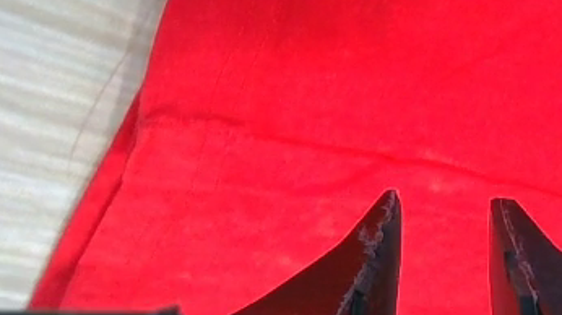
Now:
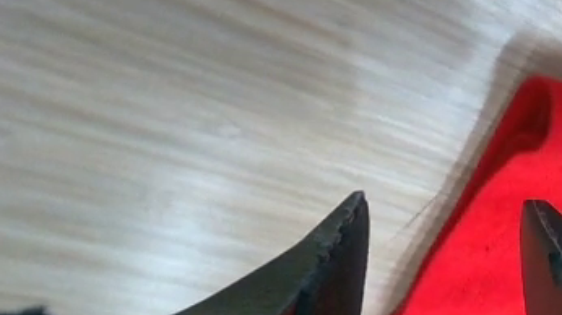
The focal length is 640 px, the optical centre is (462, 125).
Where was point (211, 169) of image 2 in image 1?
out of view
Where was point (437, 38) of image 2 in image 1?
out of view
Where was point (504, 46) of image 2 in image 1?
out of view
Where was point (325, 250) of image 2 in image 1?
on the gripper
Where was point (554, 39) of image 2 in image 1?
out of view
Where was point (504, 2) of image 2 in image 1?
out of view
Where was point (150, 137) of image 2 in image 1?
out of view
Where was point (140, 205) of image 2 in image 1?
out of view
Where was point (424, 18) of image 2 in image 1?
out of view
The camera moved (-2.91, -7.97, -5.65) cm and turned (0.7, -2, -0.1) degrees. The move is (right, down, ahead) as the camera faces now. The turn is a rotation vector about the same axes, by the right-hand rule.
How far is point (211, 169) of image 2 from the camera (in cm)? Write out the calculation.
In image 1: out of view, so can't triangulate
Depth ≈ 16.9 cm
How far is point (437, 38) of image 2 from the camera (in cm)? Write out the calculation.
In image 1: out of view, so can't triangulate
Depth ≈ 15.8 cm
